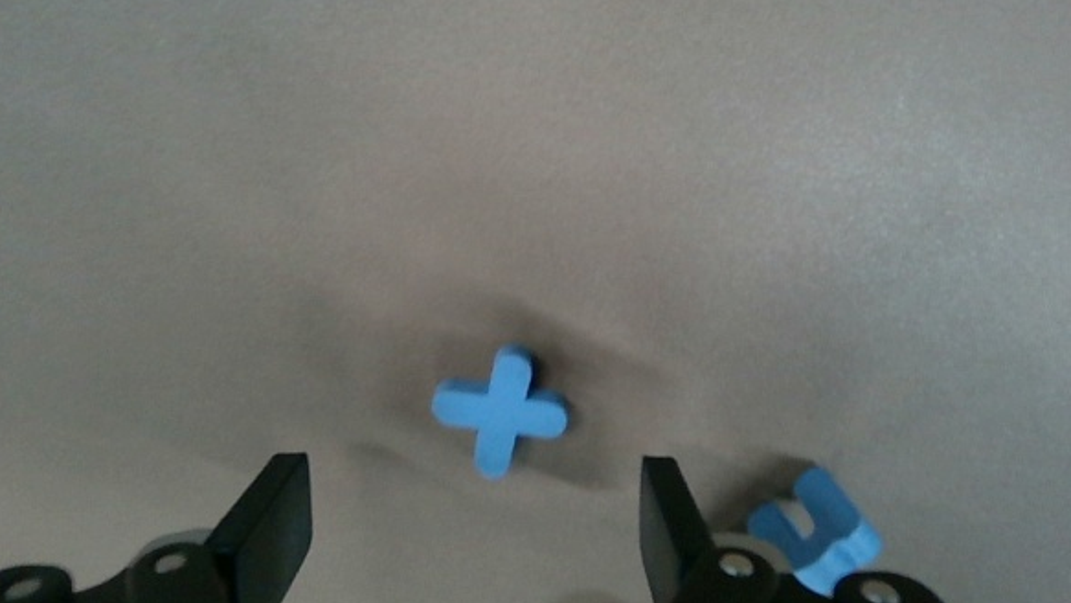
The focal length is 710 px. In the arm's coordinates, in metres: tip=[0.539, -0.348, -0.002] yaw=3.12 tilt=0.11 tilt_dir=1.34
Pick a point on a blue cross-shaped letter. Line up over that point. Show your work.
Blue cross-shaped letter: pixel (498, 407)
Spot straight below the gripper: (475, 495)
Error right in the picture ≈ 0.006 m
Error up in the picture ≈ 0.027 m
Picture right, in the arm's axes = (cos(yaw), sin(yaw)) = (cos(3.12), sin(3.12)) = (-1.000, 0.022)
Picture up, in the arm's axes = (-sin(yaw), cos(yaw)) = (-0.022, -1.000)
Move = error right * picture right + error up * picture up = 0.006 * (-1.000, 0.022) + 0.027 * (-0.022, -1.000) = (-0.007, -0.027) m
Goal = tip + move = (0.539, -0.348) + (-0.007, -0.027) = (0.532, -0.375) m
Length of the move = sqrt((-0.007)^2 + (-0.027)^2) = 0.028 m
Lined up already (within 0.02 m)? 0.028 >= 0.02, so no
